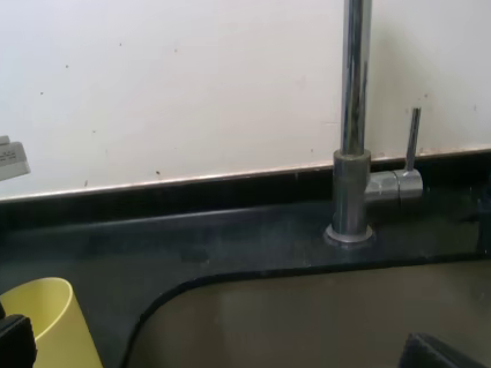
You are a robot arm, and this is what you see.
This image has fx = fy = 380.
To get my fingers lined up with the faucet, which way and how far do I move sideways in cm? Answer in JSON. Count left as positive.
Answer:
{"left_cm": -11.2}
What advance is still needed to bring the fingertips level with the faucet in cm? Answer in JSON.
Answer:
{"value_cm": 28.6}
